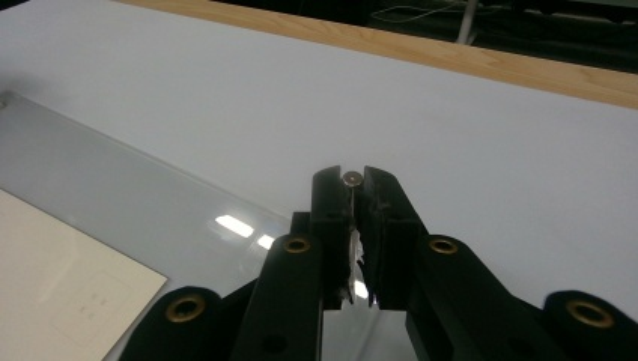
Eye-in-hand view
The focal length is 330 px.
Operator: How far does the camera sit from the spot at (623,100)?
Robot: 246 mm
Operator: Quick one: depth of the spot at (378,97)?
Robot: 237 mm
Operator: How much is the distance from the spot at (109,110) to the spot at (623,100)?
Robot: 393 mm
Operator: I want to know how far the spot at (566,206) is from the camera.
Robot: 165 mm
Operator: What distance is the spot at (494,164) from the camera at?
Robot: 187 mm
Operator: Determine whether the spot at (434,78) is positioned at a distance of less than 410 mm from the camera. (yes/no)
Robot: yes
